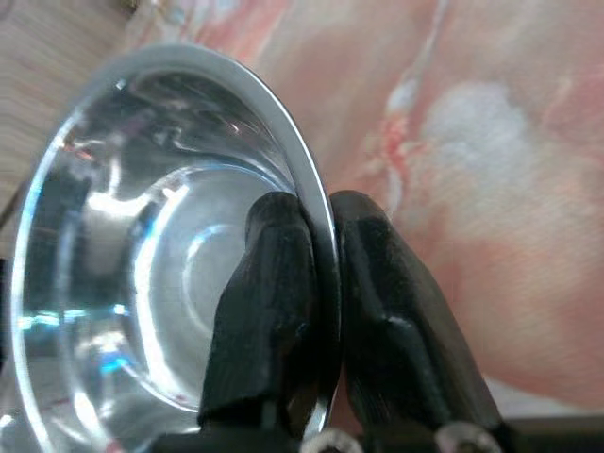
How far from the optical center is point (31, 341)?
14.6cm

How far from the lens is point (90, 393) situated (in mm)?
147

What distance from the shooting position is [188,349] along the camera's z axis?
15.0 centimetres

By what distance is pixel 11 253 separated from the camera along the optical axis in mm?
149

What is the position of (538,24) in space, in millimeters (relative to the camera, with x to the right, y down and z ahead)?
(76, -63, 118)

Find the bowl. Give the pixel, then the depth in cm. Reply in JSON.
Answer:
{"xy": [142, 245], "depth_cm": 16.5}

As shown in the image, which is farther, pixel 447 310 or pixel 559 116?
pixel 559 116

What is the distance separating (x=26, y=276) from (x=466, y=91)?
0.592 feet

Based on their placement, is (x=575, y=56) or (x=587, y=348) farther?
(x=575, y=56)

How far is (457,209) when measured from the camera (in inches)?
4.49

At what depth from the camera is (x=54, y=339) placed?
0.15 metres

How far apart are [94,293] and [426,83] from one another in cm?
16.1

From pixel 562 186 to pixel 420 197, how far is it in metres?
0.04

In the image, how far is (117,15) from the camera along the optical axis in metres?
0.93

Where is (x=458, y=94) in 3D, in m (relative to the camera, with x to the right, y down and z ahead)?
(0.055, -0.044, 0.129)

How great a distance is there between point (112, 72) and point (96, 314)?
3.97 inches

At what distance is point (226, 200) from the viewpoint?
0.15m

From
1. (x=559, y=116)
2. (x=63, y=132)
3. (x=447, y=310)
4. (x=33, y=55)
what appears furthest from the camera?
(x=33, y=55)
